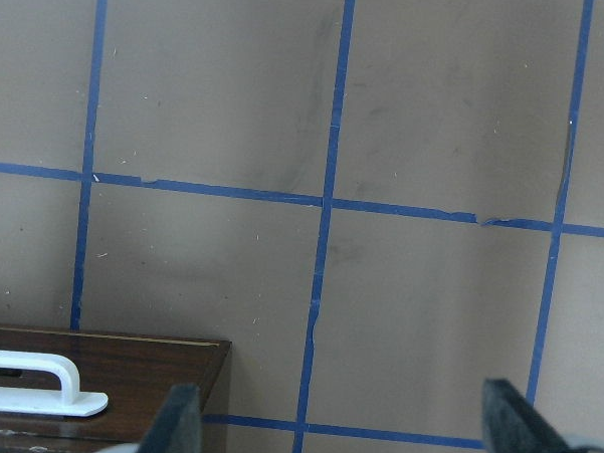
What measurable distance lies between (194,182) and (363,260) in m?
0.189

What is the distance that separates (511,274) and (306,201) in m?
0.224

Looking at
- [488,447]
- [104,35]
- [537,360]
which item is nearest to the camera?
[488,447]

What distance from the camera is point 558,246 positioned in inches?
18.85

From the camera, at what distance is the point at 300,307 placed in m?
0.482

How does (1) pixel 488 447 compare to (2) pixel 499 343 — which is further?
(2) pixel 499 343

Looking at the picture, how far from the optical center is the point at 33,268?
47.7cm

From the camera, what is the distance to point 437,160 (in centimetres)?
47.0

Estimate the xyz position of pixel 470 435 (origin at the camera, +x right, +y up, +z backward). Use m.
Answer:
(0.179, -0.222, -0.495)

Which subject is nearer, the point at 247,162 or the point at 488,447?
the point at 488,447

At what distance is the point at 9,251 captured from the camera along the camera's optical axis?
1.558 ft

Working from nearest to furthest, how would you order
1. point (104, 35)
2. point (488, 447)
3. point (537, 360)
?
1. point (488, 447)
2. point (104, 35)
3. point (537, 360)

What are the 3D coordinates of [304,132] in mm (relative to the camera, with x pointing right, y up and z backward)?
(2, 95, -467)

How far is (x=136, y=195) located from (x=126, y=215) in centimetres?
2.3

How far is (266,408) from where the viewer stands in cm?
49.1

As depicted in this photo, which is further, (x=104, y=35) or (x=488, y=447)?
(x=104, y=35)

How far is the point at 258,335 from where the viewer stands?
48.4 centimetres

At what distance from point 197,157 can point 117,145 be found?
0.267 feet

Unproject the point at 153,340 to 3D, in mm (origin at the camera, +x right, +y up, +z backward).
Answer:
(-150, -115, -472)

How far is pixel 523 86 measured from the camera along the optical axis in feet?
1.525

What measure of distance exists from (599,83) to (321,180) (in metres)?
0.295

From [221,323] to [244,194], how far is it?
13.6cm

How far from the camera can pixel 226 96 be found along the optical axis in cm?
46.4
